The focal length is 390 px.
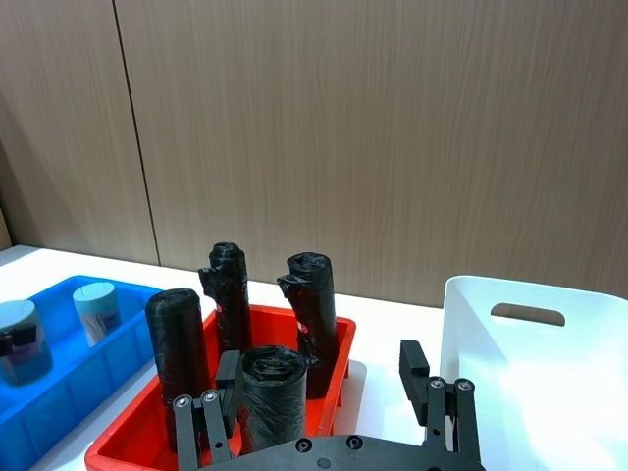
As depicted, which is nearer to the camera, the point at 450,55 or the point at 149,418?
the point at 149,418

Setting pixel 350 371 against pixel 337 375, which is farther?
pixel 350 371

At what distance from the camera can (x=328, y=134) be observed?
1.863 feet

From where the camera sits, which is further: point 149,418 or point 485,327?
point 485,327

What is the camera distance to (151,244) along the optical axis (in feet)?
2.452

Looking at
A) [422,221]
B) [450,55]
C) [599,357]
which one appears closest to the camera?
[599,357]

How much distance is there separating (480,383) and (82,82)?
766mm

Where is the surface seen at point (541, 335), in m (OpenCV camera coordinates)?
(0.270, 0.117, 0.452)

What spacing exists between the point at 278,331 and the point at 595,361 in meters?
0.367

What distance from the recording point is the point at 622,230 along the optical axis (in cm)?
49.5

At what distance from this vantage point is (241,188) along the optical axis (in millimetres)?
643

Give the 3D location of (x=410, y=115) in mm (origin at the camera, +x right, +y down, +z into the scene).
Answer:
(134, -164, 524)

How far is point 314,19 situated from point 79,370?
0.508 m

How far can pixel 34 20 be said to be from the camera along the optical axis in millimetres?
638

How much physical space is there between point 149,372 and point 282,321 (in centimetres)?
17.7

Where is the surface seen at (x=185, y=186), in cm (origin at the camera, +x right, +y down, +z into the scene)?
(-22.1, -8.6, 67.5)

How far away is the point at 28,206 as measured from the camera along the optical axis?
80.4 cm

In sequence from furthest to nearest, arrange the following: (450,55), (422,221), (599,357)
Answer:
(422,221)
(450,55)
(599,357)

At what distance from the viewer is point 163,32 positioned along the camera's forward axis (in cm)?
58.7

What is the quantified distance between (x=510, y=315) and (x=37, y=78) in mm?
888

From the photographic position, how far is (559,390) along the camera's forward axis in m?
0.440

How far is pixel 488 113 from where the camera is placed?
0.495 m

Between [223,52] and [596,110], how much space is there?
50.1 cm
